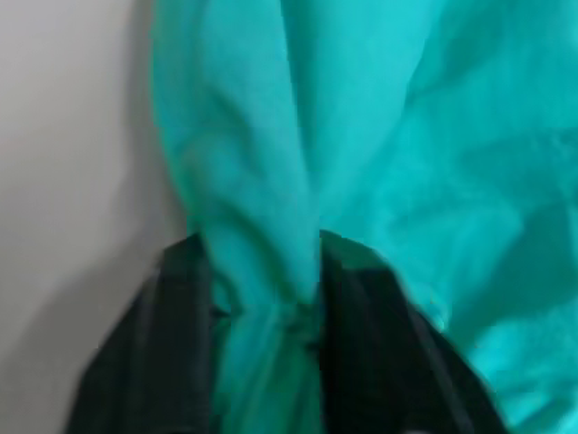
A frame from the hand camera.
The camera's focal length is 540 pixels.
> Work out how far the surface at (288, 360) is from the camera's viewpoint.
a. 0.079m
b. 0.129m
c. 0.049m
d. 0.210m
a. 0.079m
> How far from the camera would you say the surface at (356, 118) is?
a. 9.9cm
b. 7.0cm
a. 9.9cm
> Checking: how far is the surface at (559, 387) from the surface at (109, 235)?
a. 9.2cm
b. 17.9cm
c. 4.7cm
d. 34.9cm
a. 9.2cm
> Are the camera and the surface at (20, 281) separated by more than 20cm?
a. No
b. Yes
a. No
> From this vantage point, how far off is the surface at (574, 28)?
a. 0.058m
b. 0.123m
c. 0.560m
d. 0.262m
b. 0.123m
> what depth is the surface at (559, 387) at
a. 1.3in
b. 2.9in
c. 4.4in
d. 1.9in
c. 4.4in
